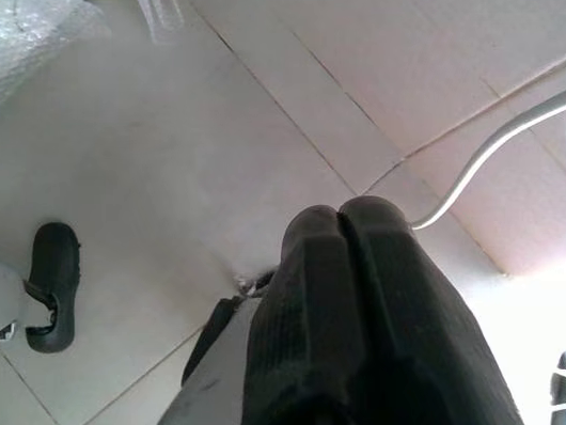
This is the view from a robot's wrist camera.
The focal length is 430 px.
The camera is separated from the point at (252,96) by 64.3 cm.
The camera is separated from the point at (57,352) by 63.4 cm.
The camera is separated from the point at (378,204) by 8.8 cm.
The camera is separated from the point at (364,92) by 61.2 cm.
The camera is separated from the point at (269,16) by 64.3 cm.
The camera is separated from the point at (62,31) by 50.4 cm.
